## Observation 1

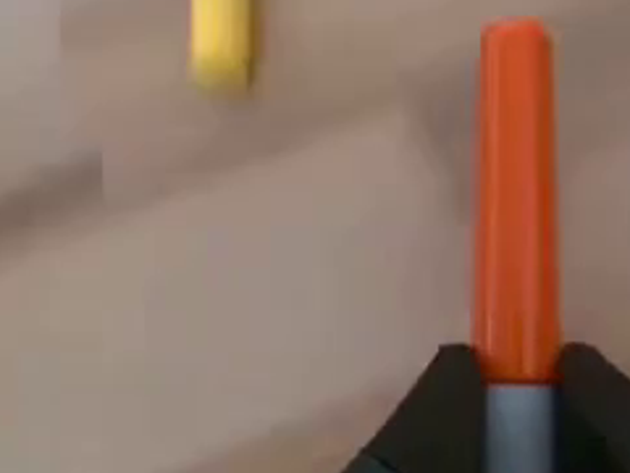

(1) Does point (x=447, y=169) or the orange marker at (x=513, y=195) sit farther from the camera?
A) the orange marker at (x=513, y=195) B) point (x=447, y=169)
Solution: B
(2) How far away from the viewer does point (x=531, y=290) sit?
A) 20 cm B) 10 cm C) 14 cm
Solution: B
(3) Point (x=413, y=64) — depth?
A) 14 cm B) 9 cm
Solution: A
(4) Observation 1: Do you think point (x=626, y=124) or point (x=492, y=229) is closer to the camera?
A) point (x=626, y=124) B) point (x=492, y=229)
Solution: B
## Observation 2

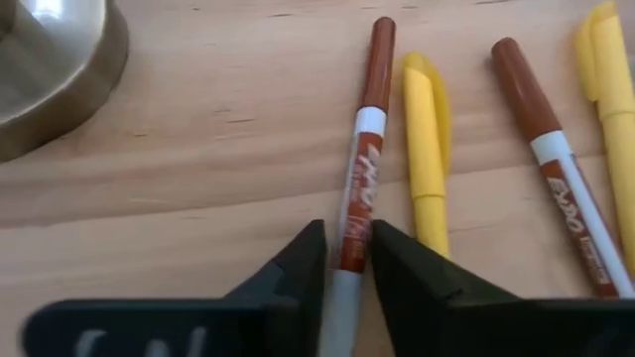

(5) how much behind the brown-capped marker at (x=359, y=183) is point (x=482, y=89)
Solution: 2 cm
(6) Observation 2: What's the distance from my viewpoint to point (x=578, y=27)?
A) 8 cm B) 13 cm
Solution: B
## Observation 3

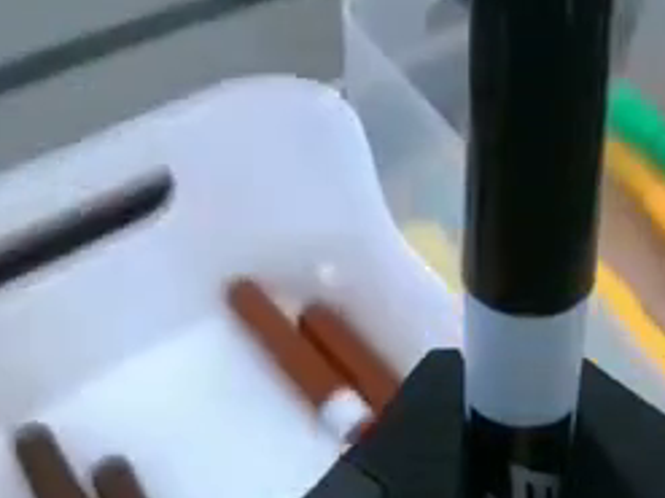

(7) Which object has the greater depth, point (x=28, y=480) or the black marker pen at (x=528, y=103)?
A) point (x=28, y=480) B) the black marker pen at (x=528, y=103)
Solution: A
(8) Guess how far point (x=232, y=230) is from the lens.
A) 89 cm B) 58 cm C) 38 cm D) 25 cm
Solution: D
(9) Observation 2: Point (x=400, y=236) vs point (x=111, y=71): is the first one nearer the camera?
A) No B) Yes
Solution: B
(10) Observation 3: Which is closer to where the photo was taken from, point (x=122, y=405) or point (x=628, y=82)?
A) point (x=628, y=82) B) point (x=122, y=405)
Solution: B
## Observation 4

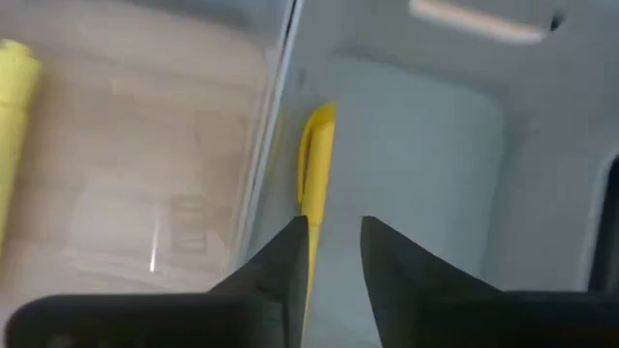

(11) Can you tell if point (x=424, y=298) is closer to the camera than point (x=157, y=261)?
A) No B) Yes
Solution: B
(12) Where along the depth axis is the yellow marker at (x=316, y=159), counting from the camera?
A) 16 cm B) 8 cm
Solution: A
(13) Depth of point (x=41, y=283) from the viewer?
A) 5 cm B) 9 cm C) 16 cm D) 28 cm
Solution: C
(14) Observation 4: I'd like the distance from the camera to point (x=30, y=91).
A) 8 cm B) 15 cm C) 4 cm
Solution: B
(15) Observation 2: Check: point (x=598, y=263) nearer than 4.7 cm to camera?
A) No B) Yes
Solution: A
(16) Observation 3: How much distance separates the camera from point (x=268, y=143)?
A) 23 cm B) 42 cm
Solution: A
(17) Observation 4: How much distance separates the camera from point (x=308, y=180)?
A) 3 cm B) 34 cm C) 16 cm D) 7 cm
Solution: C
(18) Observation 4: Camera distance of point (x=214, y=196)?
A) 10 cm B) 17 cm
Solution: B
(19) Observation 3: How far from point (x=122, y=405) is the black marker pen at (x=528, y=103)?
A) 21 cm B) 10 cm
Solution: A
